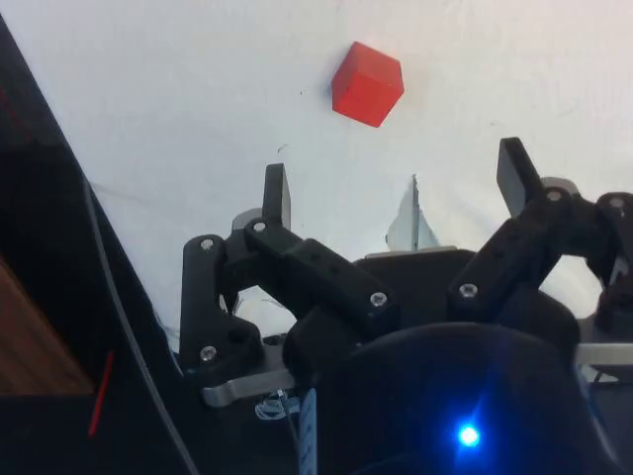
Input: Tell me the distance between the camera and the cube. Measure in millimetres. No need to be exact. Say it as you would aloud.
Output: five hundred thirty-seven millimetres
